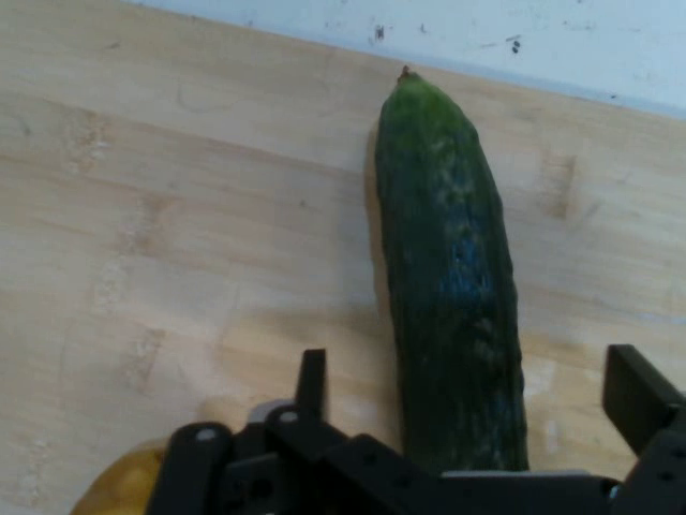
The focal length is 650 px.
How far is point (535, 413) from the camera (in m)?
0.229
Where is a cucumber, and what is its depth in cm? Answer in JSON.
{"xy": [448, 263], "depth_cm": 19.6}
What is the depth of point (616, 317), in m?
0.233
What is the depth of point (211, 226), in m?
0.247
